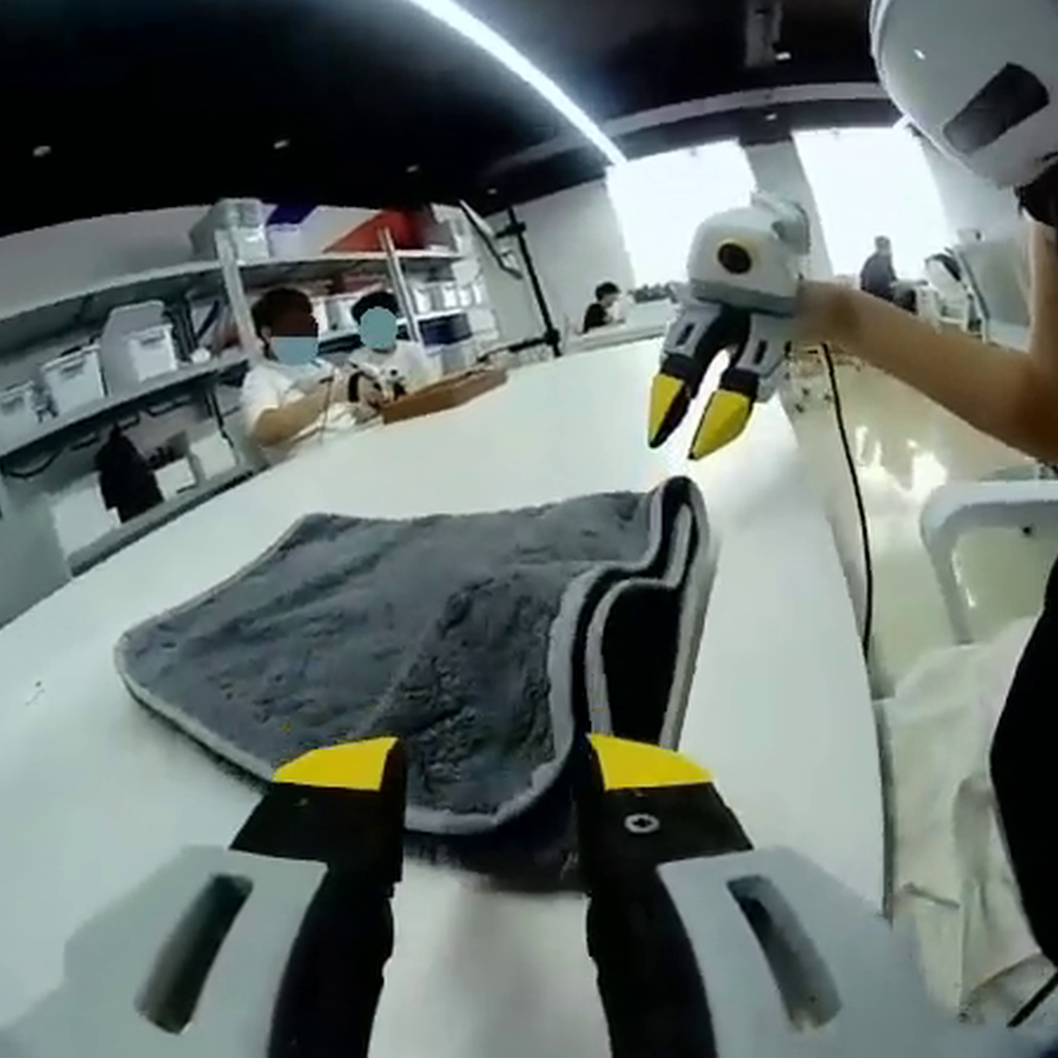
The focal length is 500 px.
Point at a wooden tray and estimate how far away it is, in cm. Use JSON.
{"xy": [455, 392], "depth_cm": 124.1}
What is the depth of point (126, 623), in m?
0.42
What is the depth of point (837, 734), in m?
0.12
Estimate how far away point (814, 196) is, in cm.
384.9
